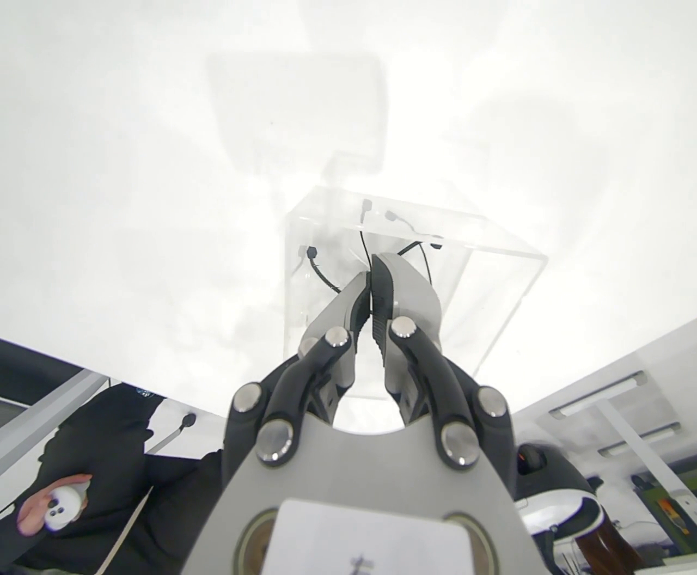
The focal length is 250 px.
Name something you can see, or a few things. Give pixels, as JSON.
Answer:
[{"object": "small white controller", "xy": [60, 503]}, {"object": "thin black zip tie", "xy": [365, 240]}, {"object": "clear plastic block", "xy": [490, 271]}]

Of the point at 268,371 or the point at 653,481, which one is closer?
the point at 268,371

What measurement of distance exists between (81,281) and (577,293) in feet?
0.95

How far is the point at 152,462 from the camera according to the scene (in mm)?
711

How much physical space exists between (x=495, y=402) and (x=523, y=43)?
12.5cm

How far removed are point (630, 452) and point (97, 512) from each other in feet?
8.68

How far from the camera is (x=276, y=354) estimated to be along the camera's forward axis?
0.17 m

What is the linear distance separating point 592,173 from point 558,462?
2064 millimetres

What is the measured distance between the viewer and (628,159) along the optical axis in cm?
11.2

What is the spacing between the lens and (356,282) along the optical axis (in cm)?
11.8

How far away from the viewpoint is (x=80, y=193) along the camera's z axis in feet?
0.37

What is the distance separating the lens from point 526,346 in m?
0.17

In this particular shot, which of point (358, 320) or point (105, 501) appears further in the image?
point (105, 501)

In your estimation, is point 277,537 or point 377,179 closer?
point 277,537

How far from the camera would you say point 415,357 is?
3.08 inches

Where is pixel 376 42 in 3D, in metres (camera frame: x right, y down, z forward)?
(0.003, -0.083, 0.089)

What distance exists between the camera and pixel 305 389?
70 millimetres

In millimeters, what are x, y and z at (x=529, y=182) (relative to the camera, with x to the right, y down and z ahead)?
(76, -41, 116)
